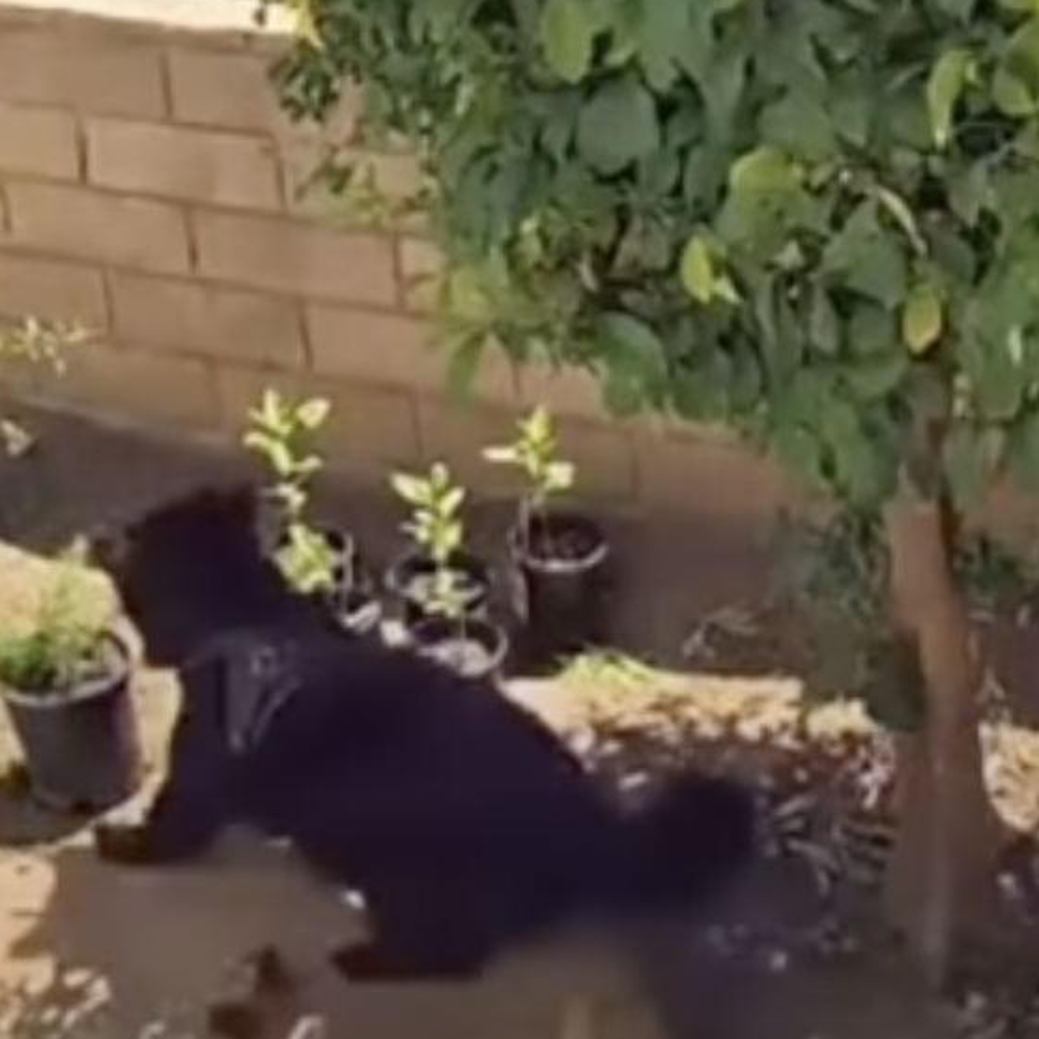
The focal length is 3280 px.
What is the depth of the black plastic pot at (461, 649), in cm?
489.8
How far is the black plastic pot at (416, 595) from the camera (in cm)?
499.2
